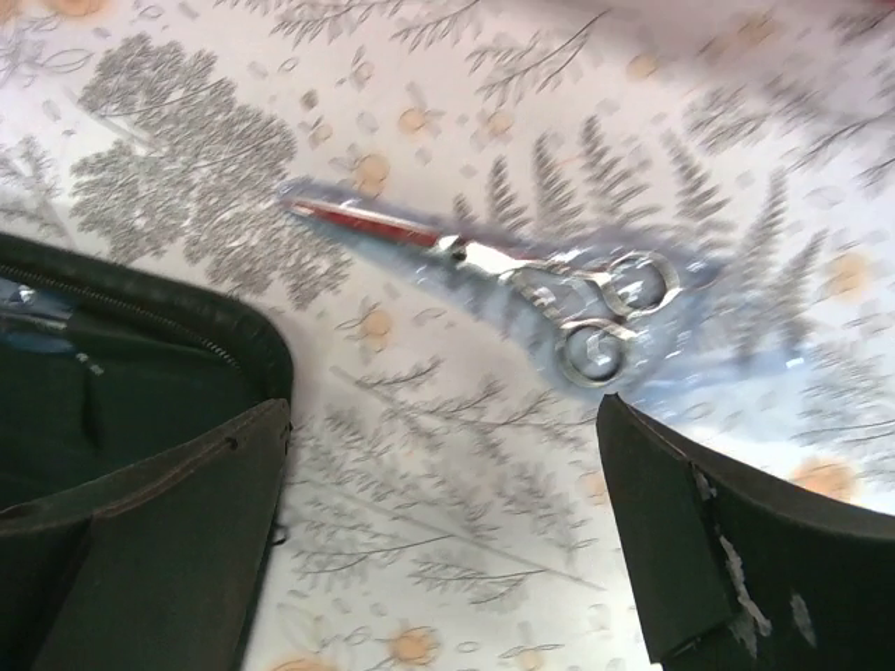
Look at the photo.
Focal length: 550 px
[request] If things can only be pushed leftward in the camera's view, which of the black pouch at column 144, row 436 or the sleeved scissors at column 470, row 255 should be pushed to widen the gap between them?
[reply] the black pouch
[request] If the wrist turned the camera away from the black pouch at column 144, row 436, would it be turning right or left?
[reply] right
